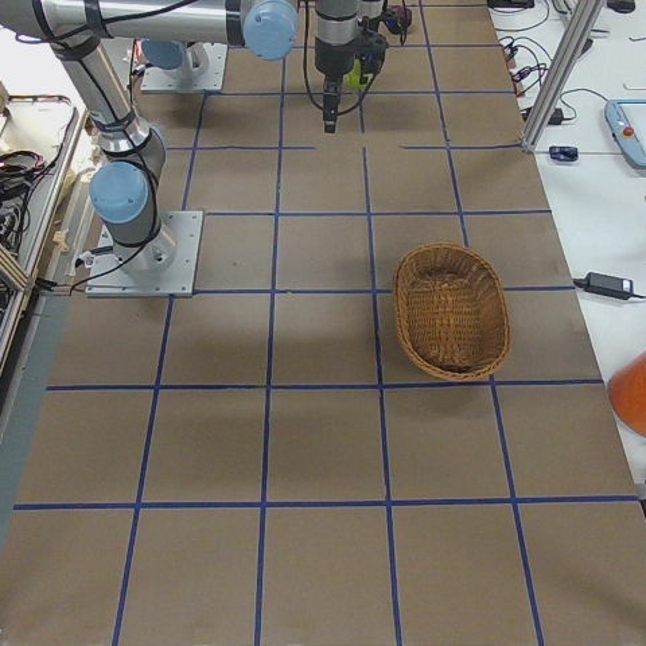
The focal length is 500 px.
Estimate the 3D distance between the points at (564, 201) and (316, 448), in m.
1.01
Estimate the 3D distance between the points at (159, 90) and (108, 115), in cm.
62.3
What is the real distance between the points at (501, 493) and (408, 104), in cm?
113.5
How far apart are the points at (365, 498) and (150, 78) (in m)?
1.40
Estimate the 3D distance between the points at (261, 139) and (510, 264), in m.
0.78
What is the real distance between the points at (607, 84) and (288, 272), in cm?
133.5
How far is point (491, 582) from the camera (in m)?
0.88
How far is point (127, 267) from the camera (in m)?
1.18
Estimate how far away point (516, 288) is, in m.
1.18
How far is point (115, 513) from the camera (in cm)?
94.0
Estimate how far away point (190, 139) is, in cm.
144.4
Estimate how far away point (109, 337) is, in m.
1.12
